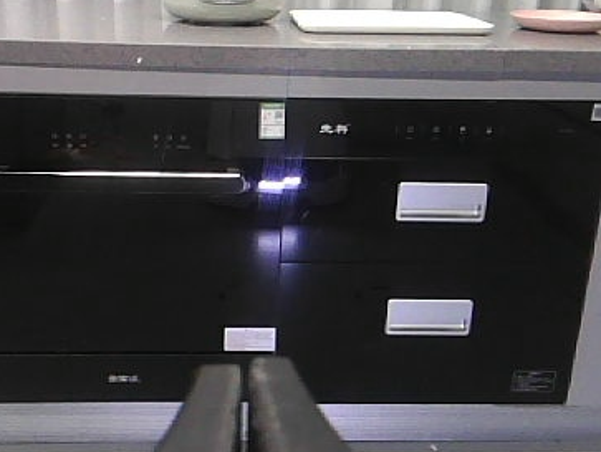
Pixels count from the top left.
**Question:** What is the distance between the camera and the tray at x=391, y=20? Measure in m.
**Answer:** ~1.70 m

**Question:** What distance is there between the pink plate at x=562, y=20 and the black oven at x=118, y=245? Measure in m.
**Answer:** ~0.96 m

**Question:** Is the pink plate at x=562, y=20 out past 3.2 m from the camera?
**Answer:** no

